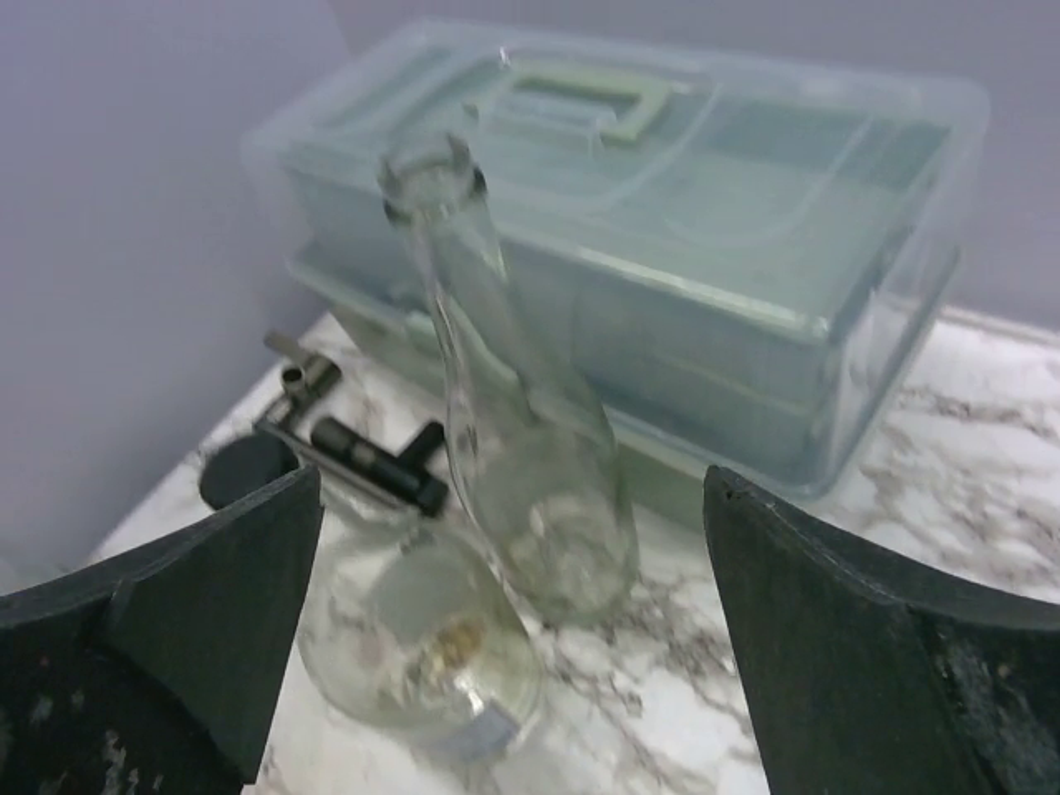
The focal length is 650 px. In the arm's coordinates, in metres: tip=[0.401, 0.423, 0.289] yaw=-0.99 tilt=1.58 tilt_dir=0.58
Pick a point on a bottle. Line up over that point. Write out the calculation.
Bottle: at (539, 484)
Spot straight below the gripper: (628, 758)
Gap right in the image: about -0.017 m
Gap up in the image: about 0.080 m
Image right, in the arm's axes = (cos(yaw), sin(yaw)) = (cos(-0.99), sin(-0.99)) = (0.549, -0.836)
Image up, in the arm's axes = (-sin(yaw), cos(yaw)) = (0.836, 0.549)
Move = gap right * image right + gap up * image up = -0.017 * (0.549, -0.836) + 0.080 * (0.836, 0.549) = (0.058, 0.058) m
Target = tip + move = (0.401, 0.423) + (0.058, 0.058) = (0.459, 0.481) m
Distance to move = sqrt(0.058^2 + 0.058^2) = 0.082 m
Lined up already (within 0.02 m)? 0.082 >= 0.02, so no
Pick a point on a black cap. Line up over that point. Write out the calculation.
Black cap: at (255, 459)
Spot straight below the gripper: (628, 758)
Gap right in the image: about -0.082 m
Gap up in the image: about 0.031 m
Image right, in the arm's axes = (cos(yaw), sin(yaw)) = (cos(-0.99), sin(-0.99)) = (0.549, -0.836)
Image up, in the arm's axes = (-sin(yaw), cos(yaw)) = (0.836, 0.549)
Move = gap right * image right + gap up * image up = -0.082 * (0.549, -0.836) + 0.031 * (0.836, 0.549) = (-0.019, 0.086) m
Target = tip + move = (0.401, 0.423) + (-0.019, 0.086) = (0.382, 0.509) m
Distance to move = sqrt((-0.019)^2 + 0.086^2) = 0.088 m
Lined up already (within 0.02 m)? 0.088 >= 0.02, so no
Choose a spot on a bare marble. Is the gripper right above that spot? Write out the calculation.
Bare marble: at (954, 484)
Spot straight below the gripper: (628, 758)
Gap right in the image: about 0.219 m
Gap up in the image: about 0.141 m
Image right, in the arm's axes = (cos(yaw), sin(yaw)) = (cos(-0.99), sin(-0.99)) = (0.549, -0.836)
Image up, in the arm's axes = (-sin(yaw), cos(yaw)) = (0.836, 0.549)
Move = gap right * image right + gap up * image up = 0.219 * (0.549, -0.836) + 0.141 * (0.836, 0.549) = (0.238, -0.106) m
Target = tip + move = (0.401, 0.423) + (0.238, -0.106) = (0.639, 0.317) m
Distance to move = sqrt(0.238^2 + (-0.106)^2) = 0.261 m
Lined up (within 0.02 m)? 0.261 >= 0.02, so no
